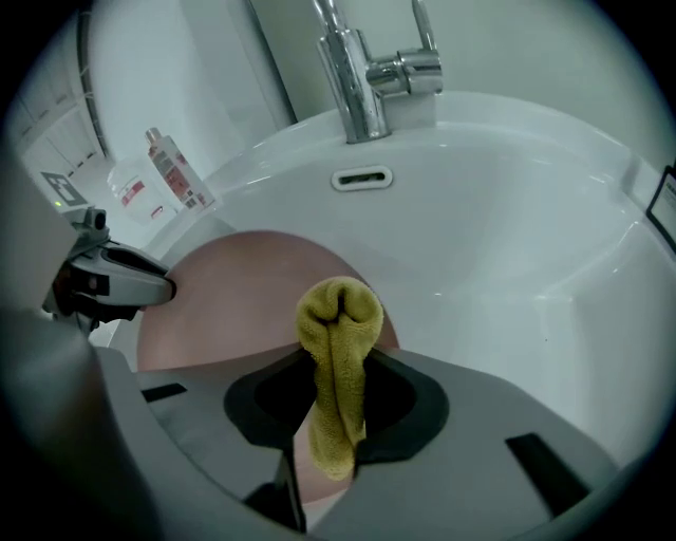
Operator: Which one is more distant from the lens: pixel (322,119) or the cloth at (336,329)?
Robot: Pixel (322,119) is farther.
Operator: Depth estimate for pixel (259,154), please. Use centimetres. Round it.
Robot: 23 centimetres, roughly.
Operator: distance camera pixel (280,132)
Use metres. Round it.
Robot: Around 0.20 metres.
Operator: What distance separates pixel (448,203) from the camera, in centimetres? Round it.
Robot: About 11 centimetres from the camera.
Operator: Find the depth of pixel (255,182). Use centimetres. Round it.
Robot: It's 17 centimetres away.
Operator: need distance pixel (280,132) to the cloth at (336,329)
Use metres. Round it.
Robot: It's about 0.28 metres.
